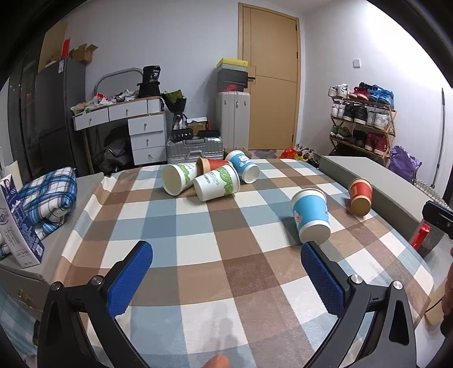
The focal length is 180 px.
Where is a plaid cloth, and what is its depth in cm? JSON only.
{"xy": [227, 284], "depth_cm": 20.4}
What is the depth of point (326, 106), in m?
1.696
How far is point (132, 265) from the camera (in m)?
0.082
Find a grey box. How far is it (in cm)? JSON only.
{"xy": [186, 151], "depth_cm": 138.0}
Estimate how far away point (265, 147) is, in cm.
233.0
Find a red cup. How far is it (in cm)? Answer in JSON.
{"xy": [361, 189], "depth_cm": 32.6}
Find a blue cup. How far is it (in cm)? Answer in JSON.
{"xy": [309, 205], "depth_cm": 26.7}
